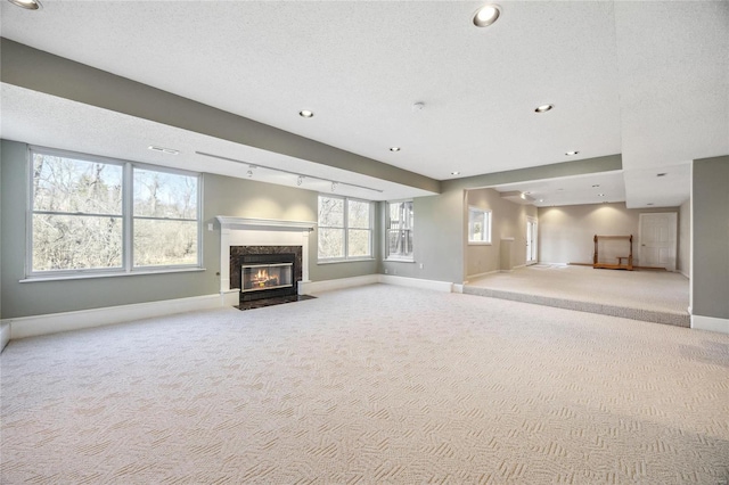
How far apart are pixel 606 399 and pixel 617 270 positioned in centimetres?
1009

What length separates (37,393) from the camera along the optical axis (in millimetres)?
2275

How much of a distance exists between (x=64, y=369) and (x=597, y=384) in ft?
15.6

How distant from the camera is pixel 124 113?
261cm

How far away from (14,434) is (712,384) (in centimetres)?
517

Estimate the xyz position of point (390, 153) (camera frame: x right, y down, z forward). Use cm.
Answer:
(41, -144, 468)

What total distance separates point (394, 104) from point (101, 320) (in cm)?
476

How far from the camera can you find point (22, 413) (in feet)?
6.59

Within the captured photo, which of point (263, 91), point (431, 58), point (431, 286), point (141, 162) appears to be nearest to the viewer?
point (431, 58)

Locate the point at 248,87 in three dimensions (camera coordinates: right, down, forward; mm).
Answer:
(-1071, -1440, 2688)

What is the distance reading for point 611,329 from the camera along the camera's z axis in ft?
12.9

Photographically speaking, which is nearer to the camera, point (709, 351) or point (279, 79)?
point (279, 79)

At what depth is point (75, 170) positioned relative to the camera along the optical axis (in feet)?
12.9

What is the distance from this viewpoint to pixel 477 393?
7.64 ft

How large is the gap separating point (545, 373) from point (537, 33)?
9.00 ft

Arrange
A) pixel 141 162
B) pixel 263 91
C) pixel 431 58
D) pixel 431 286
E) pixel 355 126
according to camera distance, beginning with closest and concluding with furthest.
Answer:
1. pixel 431 58
2. pixel 263 91
3. pixel 355 126
4. pixel 141 162
5. pixel 431 286

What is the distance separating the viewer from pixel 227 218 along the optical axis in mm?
5105

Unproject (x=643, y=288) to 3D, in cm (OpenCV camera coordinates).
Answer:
(600, 99, 625)

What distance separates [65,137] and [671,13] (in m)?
5.20

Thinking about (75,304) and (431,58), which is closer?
(431,58)

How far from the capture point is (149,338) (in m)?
3.49

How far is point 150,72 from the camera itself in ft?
8.13
